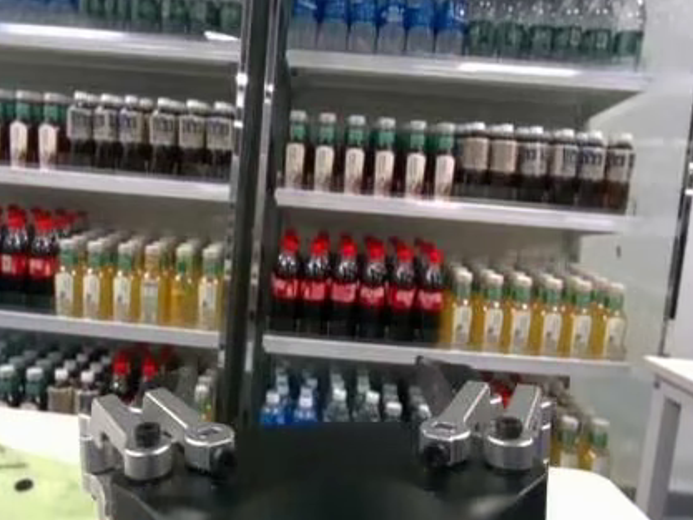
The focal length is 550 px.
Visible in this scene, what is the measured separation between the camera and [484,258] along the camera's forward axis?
1.689 metres

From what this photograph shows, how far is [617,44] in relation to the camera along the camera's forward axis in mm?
1403

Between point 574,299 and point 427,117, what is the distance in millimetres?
644

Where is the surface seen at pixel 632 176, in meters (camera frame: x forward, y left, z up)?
(1.386, -0.683, 0.200)

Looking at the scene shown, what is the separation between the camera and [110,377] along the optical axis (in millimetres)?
1373

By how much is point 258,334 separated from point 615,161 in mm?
951

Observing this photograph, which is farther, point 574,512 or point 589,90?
point 589,90

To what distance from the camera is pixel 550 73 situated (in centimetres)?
138.0

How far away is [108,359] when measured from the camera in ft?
4.819

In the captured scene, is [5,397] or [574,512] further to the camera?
[5,397]

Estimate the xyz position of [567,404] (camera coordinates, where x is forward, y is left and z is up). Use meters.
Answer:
(1.476, -0.565, -0.373)

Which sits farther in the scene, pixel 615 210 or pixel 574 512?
pixel 615 210

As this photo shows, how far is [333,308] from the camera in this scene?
1.362 meters

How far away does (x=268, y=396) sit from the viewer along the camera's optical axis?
1.361 meters

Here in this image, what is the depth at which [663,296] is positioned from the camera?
1.290 meters

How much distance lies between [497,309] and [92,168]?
1.064 meters

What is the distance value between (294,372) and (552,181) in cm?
83.2

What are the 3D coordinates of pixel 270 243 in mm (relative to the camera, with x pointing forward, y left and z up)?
(1315, 187, 40)

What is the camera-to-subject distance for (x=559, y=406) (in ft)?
4.762

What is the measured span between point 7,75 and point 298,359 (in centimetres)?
122.0

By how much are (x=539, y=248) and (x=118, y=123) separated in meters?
1.242
